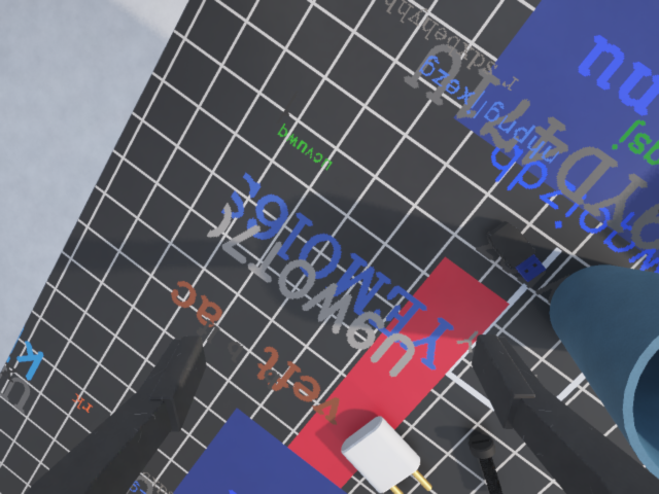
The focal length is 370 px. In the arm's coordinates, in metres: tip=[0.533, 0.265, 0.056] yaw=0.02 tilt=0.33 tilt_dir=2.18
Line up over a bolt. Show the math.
Bolt: at (485, 453)
Spot straight below the gripper: (361, 288)
Offset right in the picture ≈ 0.076 m
Offset up in the picture ≈ -0.094 m
Picture right, in the arm's axes = (cos(yaw), sin(yaw)) = (cos(0.02), sin(0.02)) = (1.000, 0.020)
Picture up, in the arm's axes = (-sin(yaw), cos(yaw)) = (-0.020, 1.000)
Move = offset right × picture right + offset up × picture up = 0.076 × (1.000, 0.020) + (-0.094) × (-0.020, 1.000) = (0.078, -0.092) m
Goal = tip + move = (0.533, 0.265) + (0.078, -0.092) = (0.611, 0.173) m
Distance to move = √(0.078² + (-0.092)²) = 0.121 m
Lined up to begin with (within 0.02 m)? 0.121 ≥ 0.02, so no
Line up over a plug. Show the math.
Plug: at (382, 456)
Spot straight below the gripper: (361, 288)
Offset right in the picture ≈ 0.016 m
Offset up in the picture ≈ -0.106 m
Picture right, in the arm's axes = (cos(yaw), sin(yaw)) = (cos(0.02), sin(0.02)) = (1.000, 0.020)
Picture up, in the arm's axes = (-sin(yaw), cos(yaw)) = (-0.020, 1.000)
Move = offset right × picture right + offset up × picture up = 0.016 × (1.000, 0.020) + (-0.106) × (-0.020, 1.000) = (0.018, -0.106) m
Goal = tip + move = (0.533, 0.265) + (0.018, -0.106) = (0.551, 0.159) m
Distance to move = √(0.018² + (-0.106)²) = 0.108 m
Lined up to begin with (within 0.02 m)? 0.108 ≥ 0.02, so no
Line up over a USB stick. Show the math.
USB stick: at (515, 250)
Spot straight below the gripper: (361, 288)
Offset right in the picture ≈ 0.086 m
Offset up in the picture ≈ 0.028 m
Picture right, in the arm's axes = (cos(yaw), sin(yaw)) = (cos(0.02), sin(0.02)) = (1.000, 0.020)
Picture up, in the arm's axes = (-sin(yaw), cos(yaw)) = (-0.020, 1.000)
Move = offset right × picture right + offset up × picture up = 0.086 × (1.000, 0.020) + 0.028 × (-0.020, 1.000) = (0.085, 0.030) m
Goal = tip + move = (0.533, 0.265) + (0.085, 0.030) = (0.618, 0.295) m
Distance to move = √(0.085² + 0.030²) = 0.090 m
Lined up to begin with (within 0.02 m)? 0.090 ≥ 0.02, so no
